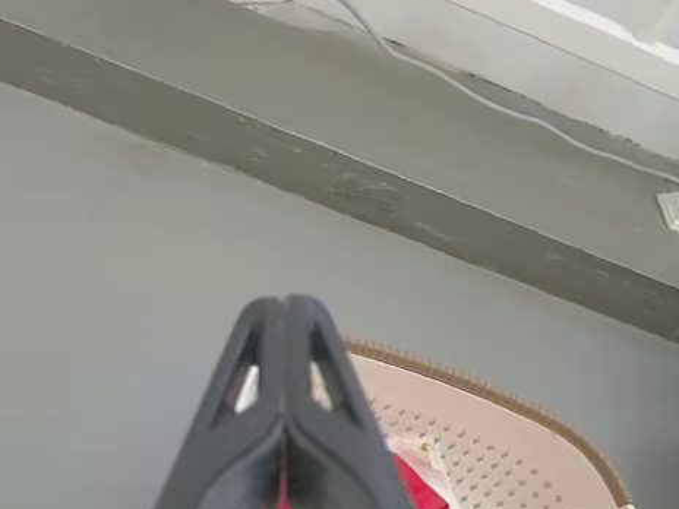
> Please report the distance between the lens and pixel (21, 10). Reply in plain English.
Maybe 0.745 meters.
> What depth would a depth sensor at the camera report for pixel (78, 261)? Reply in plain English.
Somewhere near 0.639 meters.
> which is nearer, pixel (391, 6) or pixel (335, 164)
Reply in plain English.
Closer: pixel (335, 164)
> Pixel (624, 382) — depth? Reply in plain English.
0.820 meters from the camera.
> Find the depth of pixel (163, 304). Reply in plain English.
About 0.642 meters.
